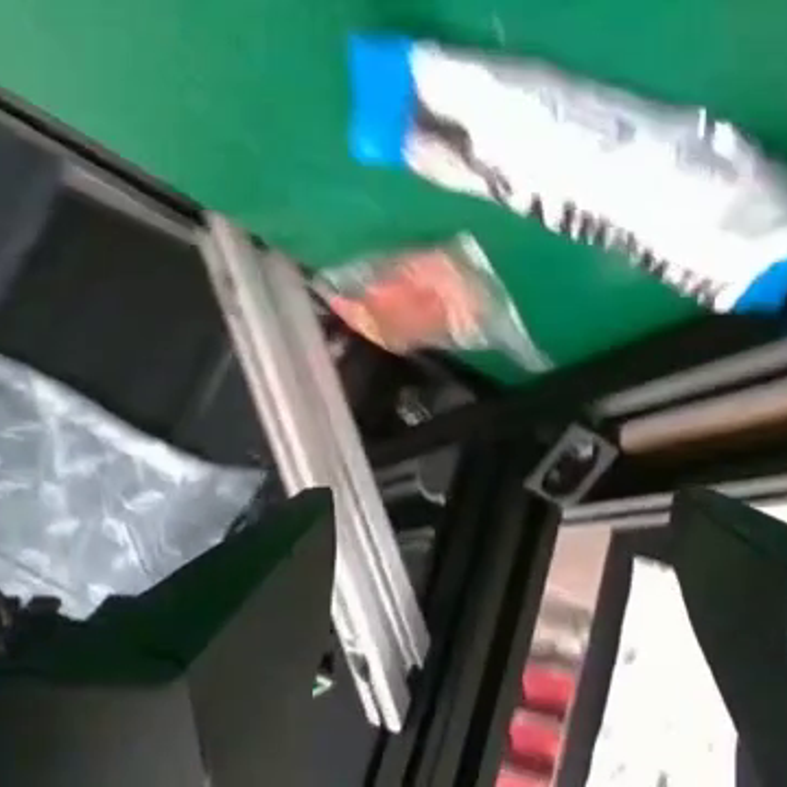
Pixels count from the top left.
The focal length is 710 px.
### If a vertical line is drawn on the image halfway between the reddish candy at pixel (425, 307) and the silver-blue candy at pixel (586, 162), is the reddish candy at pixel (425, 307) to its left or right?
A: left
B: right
A

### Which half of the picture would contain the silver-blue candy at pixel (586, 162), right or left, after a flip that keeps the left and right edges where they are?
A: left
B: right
B

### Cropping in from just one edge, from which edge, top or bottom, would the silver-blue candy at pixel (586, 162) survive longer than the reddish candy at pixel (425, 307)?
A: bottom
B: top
A

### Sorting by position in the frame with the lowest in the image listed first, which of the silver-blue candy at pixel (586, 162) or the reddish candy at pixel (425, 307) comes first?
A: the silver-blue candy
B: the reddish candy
B

